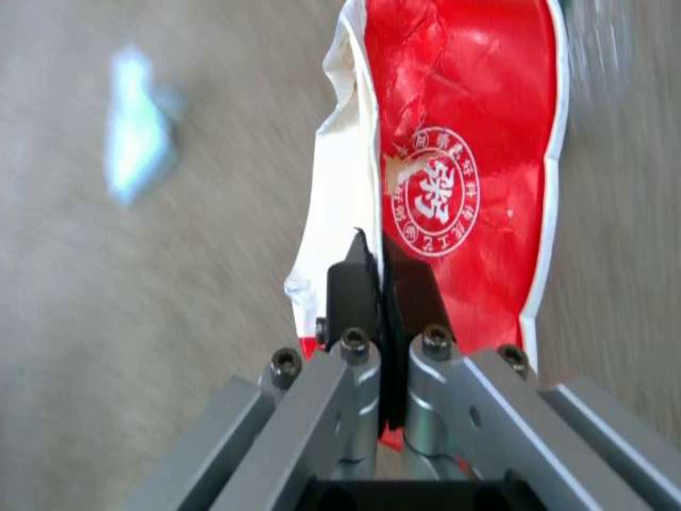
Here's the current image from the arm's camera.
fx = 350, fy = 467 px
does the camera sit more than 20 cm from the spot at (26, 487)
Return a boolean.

true

